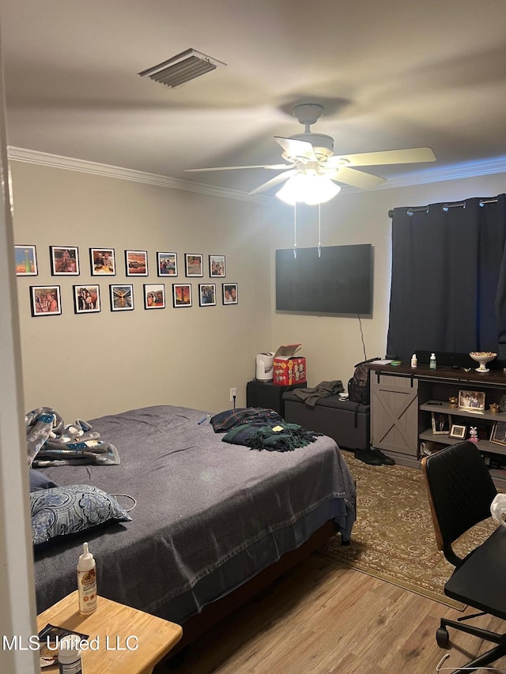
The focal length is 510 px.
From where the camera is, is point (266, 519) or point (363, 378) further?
point (363, 378)

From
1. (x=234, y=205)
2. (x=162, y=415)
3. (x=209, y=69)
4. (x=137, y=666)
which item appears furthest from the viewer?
(x=234, y=205)

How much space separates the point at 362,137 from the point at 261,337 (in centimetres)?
291

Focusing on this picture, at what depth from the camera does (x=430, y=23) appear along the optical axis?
78.6 inches

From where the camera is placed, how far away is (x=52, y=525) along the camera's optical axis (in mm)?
1873

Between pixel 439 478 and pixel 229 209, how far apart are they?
4.02 m

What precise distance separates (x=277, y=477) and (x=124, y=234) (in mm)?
2754

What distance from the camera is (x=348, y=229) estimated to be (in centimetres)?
539

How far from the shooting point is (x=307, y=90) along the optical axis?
8.81 feet

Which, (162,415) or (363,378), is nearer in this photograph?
(162,415)

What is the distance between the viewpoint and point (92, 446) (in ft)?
9.53

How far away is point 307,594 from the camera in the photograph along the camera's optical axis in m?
2.77

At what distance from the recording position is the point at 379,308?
206 inches

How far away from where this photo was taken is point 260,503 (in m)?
2.57

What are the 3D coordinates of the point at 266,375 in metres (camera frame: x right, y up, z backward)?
(0.16, -0.44, -5.74)

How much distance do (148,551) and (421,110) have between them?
279 centimetres

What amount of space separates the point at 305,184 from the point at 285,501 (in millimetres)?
1821

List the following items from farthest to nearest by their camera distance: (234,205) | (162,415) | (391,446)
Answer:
(234,205)
(391,446)
(162,415)

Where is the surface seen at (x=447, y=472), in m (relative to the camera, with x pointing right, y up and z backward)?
(0.84, -0.59, -2.21)

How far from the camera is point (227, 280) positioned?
5523 millimetres

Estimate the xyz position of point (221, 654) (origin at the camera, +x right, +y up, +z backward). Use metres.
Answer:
(-0.14, -1.45, -2.33)

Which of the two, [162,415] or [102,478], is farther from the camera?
[162,415]

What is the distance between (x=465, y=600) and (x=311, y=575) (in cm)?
129
